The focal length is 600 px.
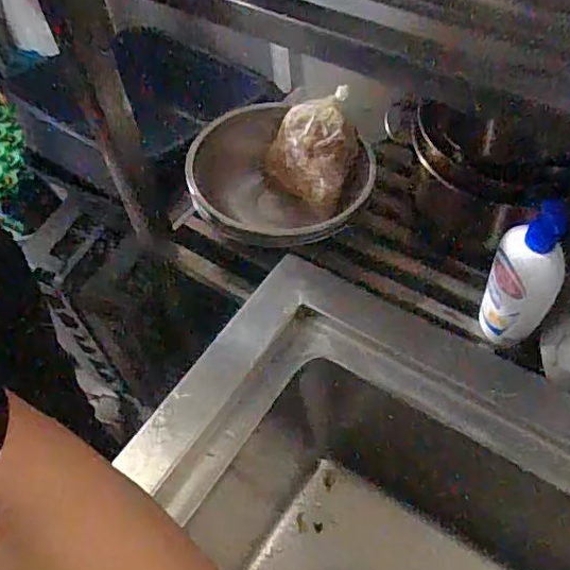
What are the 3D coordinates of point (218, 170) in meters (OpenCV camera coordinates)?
(-0.102, -0.174, 0.913)

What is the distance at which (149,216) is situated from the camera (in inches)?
36.82

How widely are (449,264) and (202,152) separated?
400 millimetres

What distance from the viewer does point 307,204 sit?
34.28 inches

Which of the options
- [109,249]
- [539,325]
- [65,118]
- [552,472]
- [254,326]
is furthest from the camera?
[109,249]

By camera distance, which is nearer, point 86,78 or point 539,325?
point 539,325

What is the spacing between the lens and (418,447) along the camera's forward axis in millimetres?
706

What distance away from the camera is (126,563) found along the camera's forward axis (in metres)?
0.321

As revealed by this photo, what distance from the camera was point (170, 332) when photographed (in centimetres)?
95.6

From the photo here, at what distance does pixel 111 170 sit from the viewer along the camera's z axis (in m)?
0.906

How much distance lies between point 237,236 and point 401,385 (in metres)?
0.391

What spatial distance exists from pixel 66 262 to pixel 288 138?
458 millimetres

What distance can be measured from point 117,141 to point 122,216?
129 mm

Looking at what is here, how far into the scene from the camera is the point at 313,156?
82.7cm

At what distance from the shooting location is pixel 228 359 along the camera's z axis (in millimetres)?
545

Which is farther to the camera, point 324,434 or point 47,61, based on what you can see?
point 47,61

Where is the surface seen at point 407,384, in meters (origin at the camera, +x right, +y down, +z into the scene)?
(0.108, 0.089, 0.524)

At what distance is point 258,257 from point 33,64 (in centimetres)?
39.8

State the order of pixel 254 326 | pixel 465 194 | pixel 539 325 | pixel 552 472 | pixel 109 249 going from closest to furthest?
pixel 552 472 < pixel 254 326 < pixel 539 325 < pixel 465 194 < pixel 109 249

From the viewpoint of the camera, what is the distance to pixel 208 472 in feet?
1.655

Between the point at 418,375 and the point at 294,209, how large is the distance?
1.375ft

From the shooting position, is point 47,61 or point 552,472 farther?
point 47,61

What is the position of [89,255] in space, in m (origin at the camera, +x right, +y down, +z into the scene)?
(-0.329, -0.049, 1.011)
